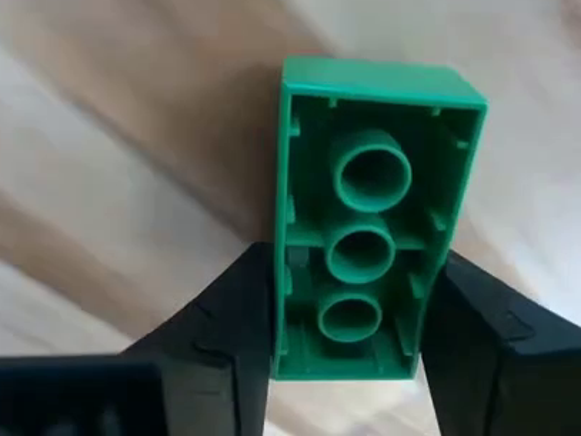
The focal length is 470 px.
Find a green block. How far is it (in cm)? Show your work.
Position in the image: (380, 119)
Endpoints: (276, 216), (453, 227)
Size in the image = √((453 - 276)² + (227 - 216)²) = 177 px
Actual size ≈ 3.1 cm
Depth = focal length · actual size / size in the image = 470 · 3.1 / 177 = 8.2 cm
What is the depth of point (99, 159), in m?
0.094
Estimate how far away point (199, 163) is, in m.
0.097
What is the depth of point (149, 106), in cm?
9.0
